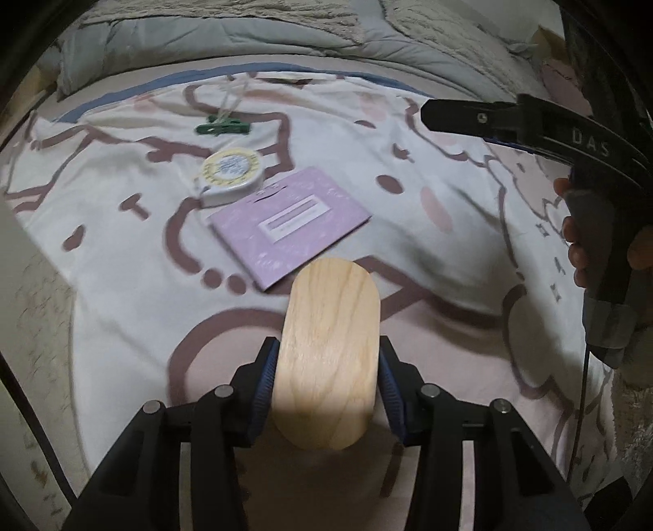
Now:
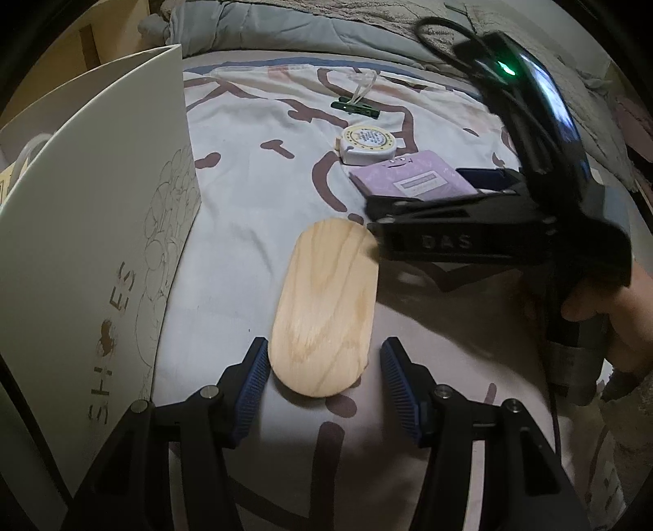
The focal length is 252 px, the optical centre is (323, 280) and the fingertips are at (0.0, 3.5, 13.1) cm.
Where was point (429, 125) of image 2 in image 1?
[310, 127]
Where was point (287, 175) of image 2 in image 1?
[140, 242]
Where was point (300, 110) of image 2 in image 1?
[160, 147]
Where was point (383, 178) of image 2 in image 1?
[245, 220]
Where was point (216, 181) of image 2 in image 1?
[83, 264]
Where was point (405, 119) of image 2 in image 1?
[281, 127]
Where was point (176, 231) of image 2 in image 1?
[54, 344]
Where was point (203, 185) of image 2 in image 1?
[73, 271]
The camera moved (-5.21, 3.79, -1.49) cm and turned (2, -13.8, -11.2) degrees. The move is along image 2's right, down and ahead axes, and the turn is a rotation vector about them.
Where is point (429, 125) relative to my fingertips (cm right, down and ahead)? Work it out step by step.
Match in image 1: (310, 127)
Lens distortion: too large to triangulate
Depth ≈ 22.1 cm
Right of the camera ≈ 11.7 cm
Down from the camera ≈ -17.0 cm
From the fingertips = (right, down, depth) - fingertips = (11.7, -17.0, 22.1) - (0.0, 3.5, 13.1) = (11.7, -20.5, 9.0) cm
Would the fingertips close on that exact spot? no
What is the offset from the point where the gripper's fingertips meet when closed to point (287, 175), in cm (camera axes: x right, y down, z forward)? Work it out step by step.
Match in image 1: (140, 242)
Lens distortion: too large to triangulate
Depth ≈ 17.4 cm
Right of the camera ≈ -2.7 cm
Down from the camera ≈ -7.7 cm
From the fingertips = (right, down, depth) - fingertips = (-2.7, -7.7, 17.4) - (0.0, 3.5, 13.1) = (-2.7, -11.2, 4.3) cm
Would the fingertips close on that exact spot? no
